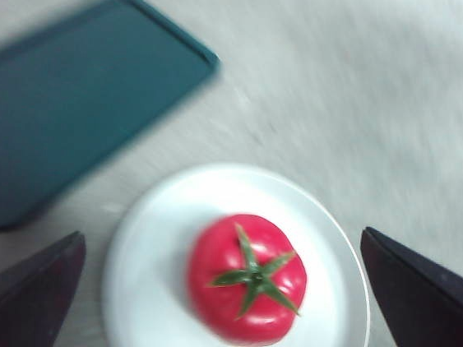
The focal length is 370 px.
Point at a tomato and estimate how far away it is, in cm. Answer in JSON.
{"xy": [247, 275], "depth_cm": 22.2}
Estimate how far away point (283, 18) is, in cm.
47.4
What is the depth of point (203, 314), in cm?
22.9
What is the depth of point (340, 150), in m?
0.372
